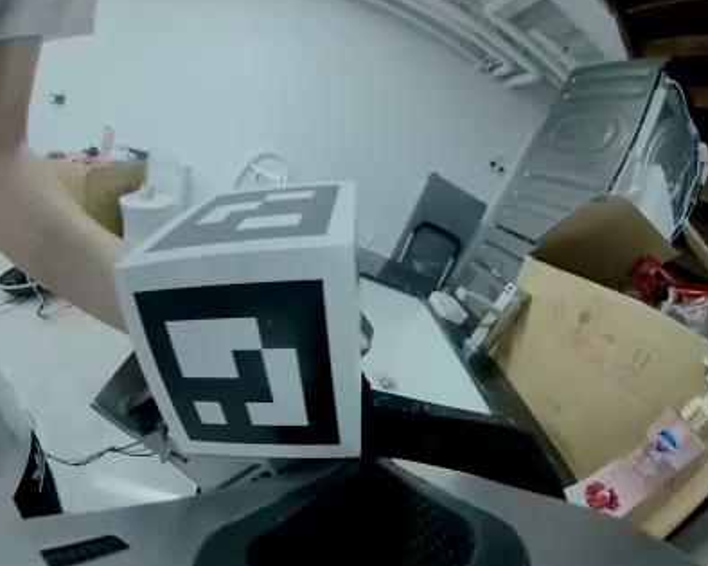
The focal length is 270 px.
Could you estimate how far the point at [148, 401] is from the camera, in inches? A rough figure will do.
4
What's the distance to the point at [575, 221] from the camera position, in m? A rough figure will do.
0.46
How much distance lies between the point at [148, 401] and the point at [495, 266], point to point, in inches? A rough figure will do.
44
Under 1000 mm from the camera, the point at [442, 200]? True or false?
False.
